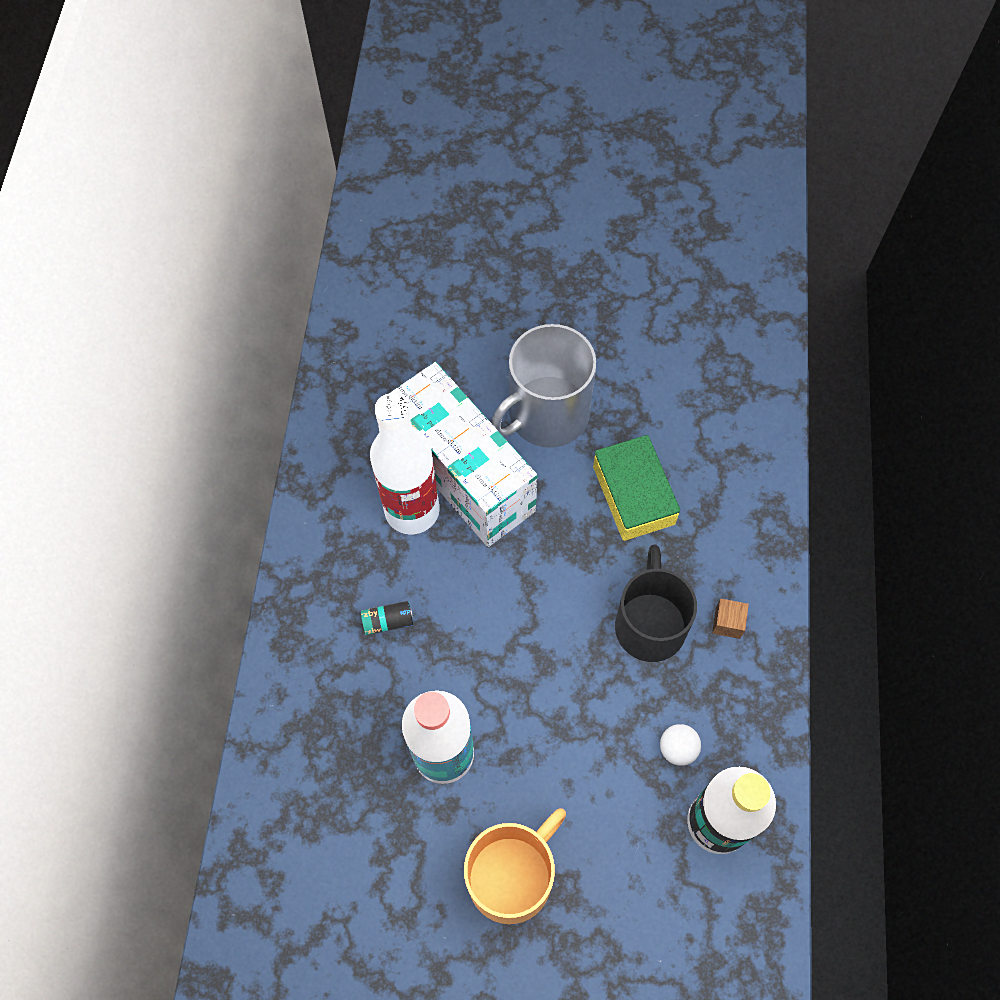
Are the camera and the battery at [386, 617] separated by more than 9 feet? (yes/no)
No
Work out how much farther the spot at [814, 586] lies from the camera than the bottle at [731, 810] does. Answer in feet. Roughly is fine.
3 feet
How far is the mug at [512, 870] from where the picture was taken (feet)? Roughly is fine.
4 feet
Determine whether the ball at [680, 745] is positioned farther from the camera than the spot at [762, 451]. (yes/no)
No
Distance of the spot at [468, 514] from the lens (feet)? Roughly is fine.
4 feet
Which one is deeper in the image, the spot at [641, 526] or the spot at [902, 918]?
The spot at [902, 918]
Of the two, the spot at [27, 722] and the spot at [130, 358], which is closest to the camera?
The spot at [27, 722]
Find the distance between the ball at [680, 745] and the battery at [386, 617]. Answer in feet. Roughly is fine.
1 foot
